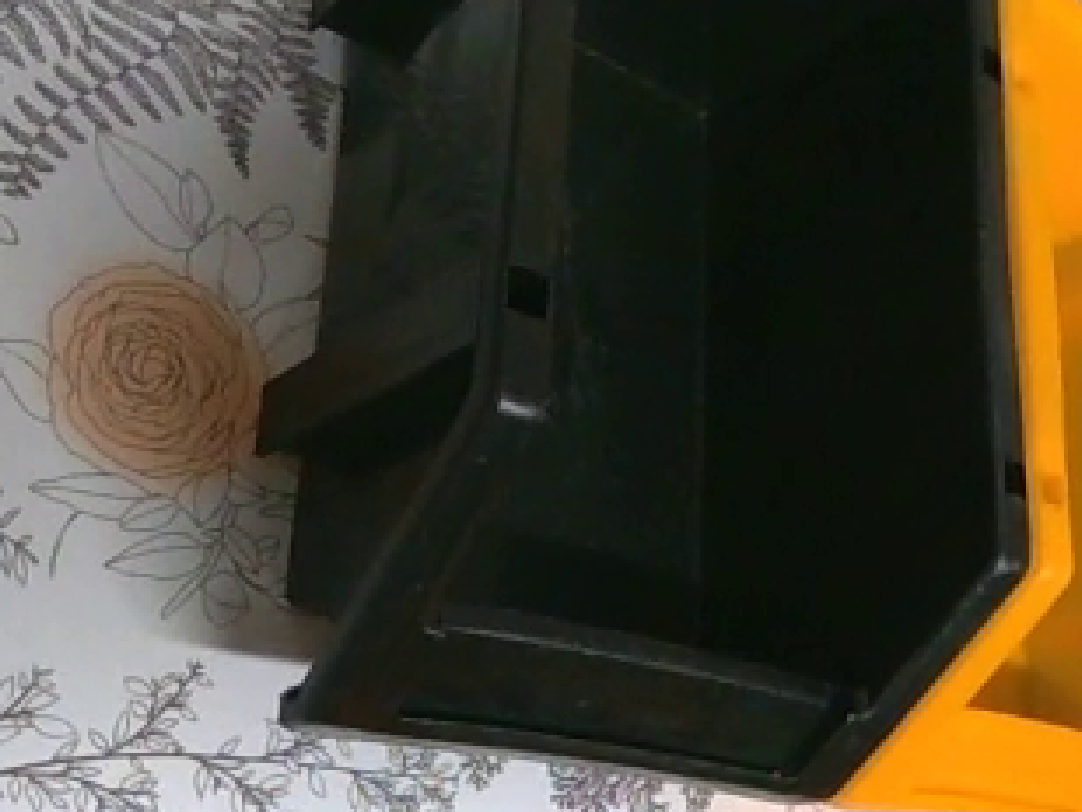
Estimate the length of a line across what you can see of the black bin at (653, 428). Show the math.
True span ≈ 12.9 cm
Opposite edges: (338, 186), (1008, 273)
Apparent span = √((1008 − 338)² + (273 − 186)²) = 676 px
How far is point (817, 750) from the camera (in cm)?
26.0
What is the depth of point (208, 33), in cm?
26.0
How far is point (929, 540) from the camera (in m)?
0.26
